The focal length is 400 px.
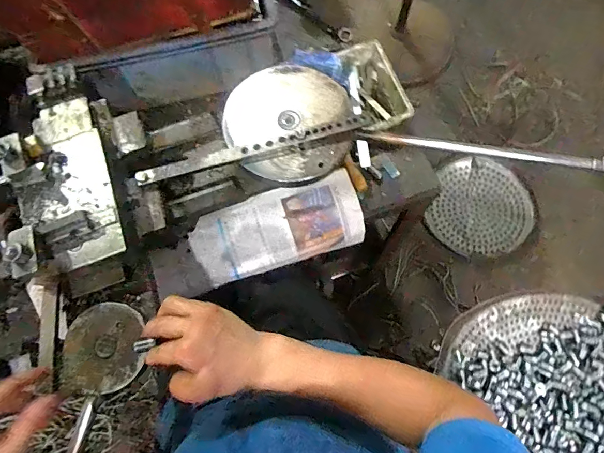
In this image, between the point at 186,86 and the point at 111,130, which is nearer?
the point at 111,130

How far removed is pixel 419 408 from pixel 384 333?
100.3 centimetres

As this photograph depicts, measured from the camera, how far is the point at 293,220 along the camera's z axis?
65.4 centimetres

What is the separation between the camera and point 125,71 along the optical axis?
652mm

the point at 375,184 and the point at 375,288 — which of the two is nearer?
the point at 375,184

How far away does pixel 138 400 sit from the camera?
47.5 centimetres

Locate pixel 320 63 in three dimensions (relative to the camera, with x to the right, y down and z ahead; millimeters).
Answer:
(34, -292, 708)

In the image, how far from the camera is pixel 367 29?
1915 mm

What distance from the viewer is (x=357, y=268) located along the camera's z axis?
1.17 metres

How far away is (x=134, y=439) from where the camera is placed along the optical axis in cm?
46.8

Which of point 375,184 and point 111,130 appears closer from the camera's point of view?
point 111,130

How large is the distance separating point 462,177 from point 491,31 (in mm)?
765

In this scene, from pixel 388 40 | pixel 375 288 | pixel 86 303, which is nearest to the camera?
pixel 86 303

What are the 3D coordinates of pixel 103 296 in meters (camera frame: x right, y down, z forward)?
(-0.257, 0.090, 0.513)

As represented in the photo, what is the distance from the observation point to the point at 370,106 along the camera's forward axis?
723mm

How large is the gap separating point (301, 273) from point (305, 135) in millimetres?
593

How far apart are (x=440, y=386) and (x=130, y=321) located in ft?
1.16

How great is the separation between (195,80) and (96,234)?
0.37 m

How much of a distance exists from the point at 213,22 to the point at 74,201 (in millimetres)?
364

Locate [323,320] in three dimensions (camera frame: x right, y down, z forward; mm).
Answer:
(63, 271, 1139)

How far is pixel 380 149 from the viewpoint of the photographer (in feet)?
2.34

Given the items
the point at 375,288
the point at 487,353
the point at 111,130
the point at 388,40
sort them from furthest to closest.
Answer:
1. the point at 388,40
2. the point at 375,288
3. the point at 487,353
4. the point at 111,130

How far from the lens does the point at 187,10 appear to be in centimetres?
61.0
